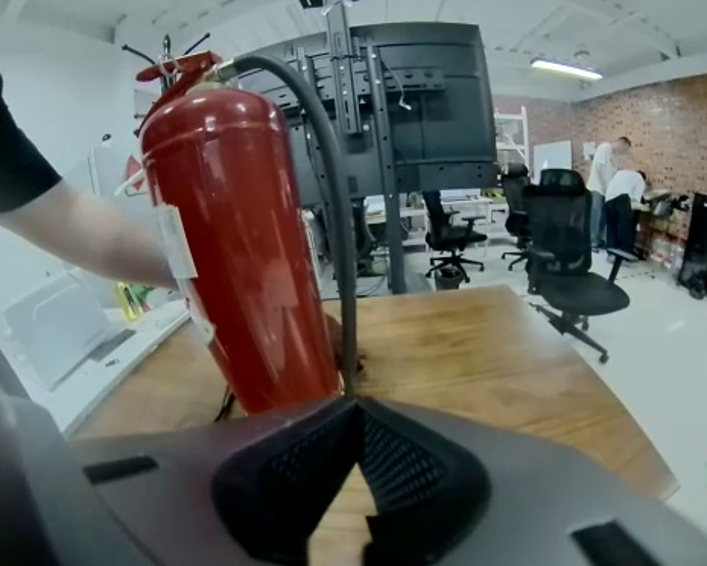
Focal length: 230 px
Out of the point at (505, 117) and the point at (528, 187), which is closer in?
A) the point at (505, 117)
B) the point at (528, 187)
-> B
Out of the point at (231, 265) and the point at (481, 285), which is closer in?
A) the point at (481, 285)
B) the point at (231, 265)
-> B
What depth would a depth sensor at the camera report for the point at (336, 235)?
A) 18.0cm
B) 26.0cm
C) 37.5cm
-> A
